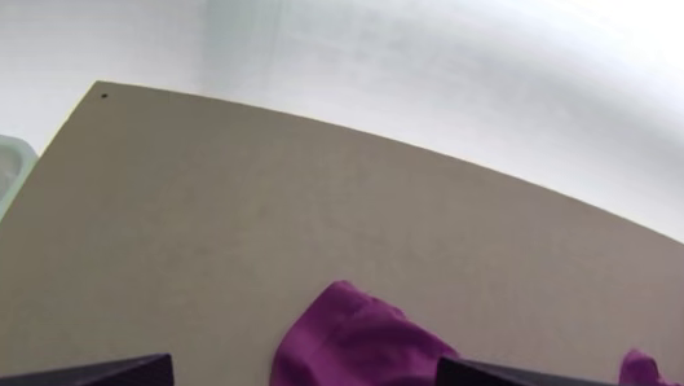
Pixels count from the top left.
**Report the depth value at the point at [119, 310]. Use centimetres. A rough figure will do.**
Estimated at 28 centimetres.

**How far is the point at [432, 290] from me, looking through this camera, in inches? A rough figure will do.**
Around 14 inches.

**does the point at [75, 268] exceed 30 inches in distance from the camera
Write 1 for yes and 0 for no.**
0

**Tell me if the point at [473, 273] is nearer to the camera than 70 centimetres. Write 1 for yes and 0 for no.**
1

